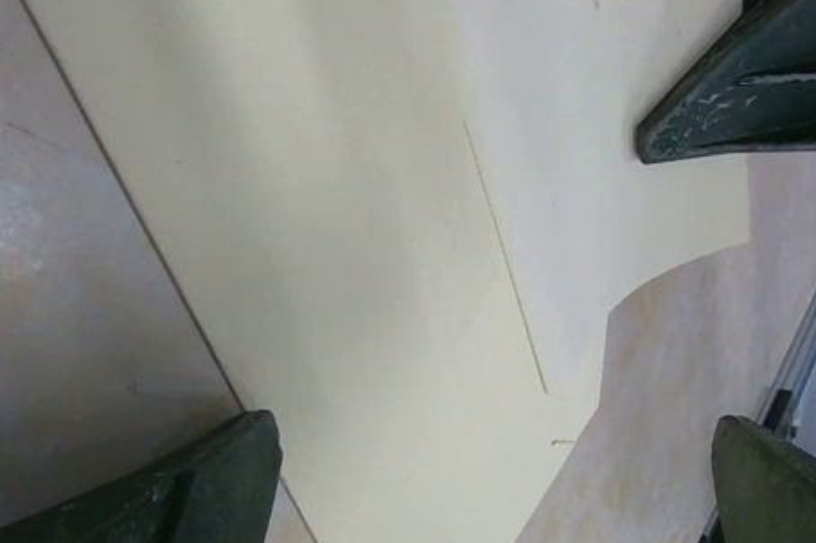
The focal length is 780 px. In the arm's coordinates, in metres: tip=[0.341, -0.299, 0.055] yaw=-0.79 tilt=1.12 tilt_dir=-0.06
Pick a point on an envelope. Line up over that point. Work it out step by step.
Envelope: pixel (306, 263)
Going straight down, the gripper lands at: (333, 402)
Gap right in the picture ≈ -0.008 m
Gap up in the picture ≈ 0.032 m
Picture right, in the arm's axes = (cos(yaw), sin(yaw)) = (cos(-0.79), sin(-0.79)) = (0.704, -0.710)
Picture up, in the arm's axes = (-sin(yaw), cos(yaw)) = (0.710, 0.704)
Move = gap right × picture right + gap up × picture up = -0.008 × (0.704, -0.710) + 0.032 × (0.710, 0.704) = (0.017, 0.028) m
Goal = tip + move = (0.341, -0.299) + (0.017, 0.028) = (0.358, -0.271) m
Distance to move = √(0.017² + 0.028²) = 0.033 m
Lined up before moving (within 0.02 m)? 0.033 ≥ 0.02, so no
